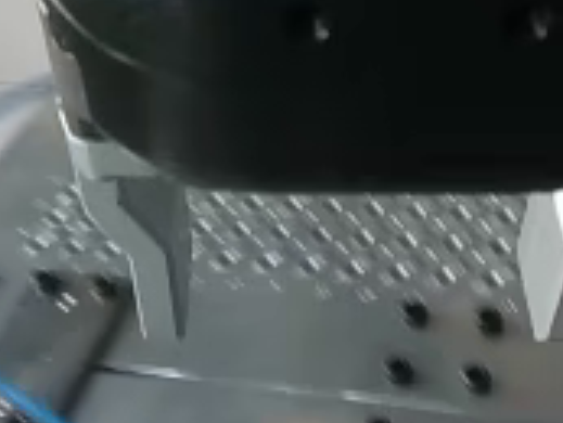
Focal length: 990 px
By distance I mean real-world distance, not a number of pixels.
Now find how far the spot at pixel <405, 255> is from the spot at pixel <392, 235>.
About 1.5 centimeters
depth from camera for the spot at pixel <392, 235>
About 44.0 centimeters
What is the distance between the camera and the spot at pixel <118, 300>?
About 43.7 centimeters
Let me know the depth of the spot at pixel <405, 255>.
About 42.9 centimeters
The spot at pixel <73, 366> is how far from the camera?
About 41.0 centimeters
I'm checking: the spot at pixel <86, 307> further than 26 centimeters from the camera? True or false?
True
